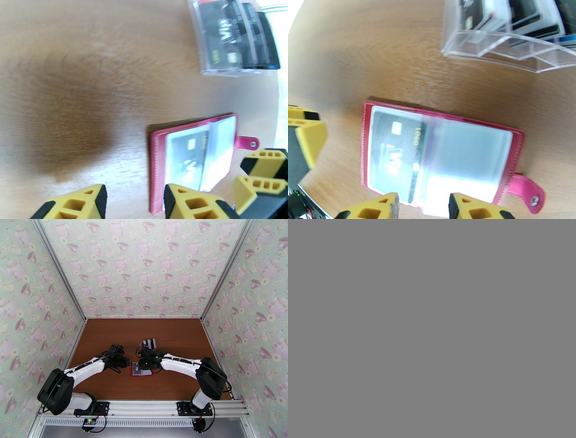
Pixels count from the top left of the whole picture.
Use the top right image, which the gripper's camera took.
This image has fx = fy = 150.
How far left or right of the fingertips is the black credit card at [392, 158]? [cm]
Left by 4.0 cm.
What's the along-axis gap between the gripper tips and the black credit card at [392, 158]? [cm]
5.5 cm.
